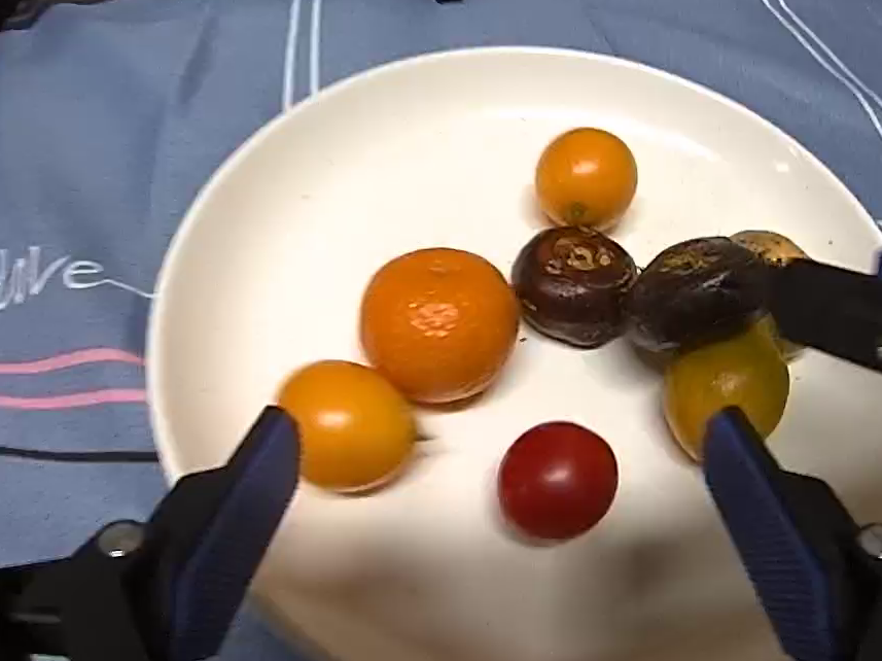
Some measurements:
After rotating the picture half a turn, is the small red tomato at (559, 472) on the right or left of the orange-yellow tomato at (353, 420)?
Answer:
left
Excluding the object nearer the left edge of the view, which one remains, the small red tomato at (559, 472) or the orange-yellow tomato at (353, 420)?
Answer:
the small red tomato
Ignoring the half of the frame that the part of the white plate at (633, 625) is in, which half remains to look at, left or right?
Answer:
left
